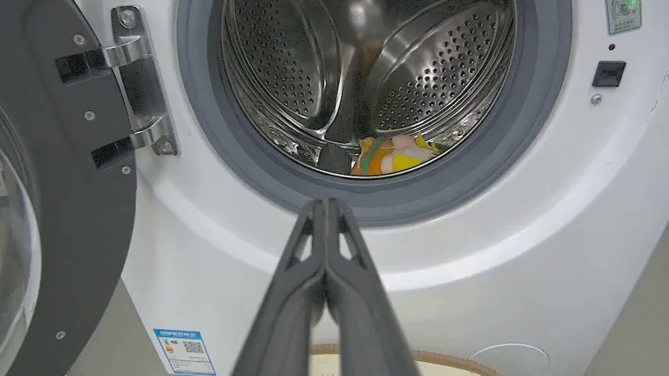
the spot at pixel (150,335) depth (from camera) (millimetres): 538
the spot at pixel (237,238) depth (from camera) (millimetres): 449
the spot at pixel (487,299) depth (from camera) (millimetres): 444
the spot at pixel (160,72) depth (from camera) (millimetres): 354
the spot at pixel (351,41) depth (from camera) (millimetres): 642
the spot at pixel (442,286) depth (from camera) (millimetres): 439
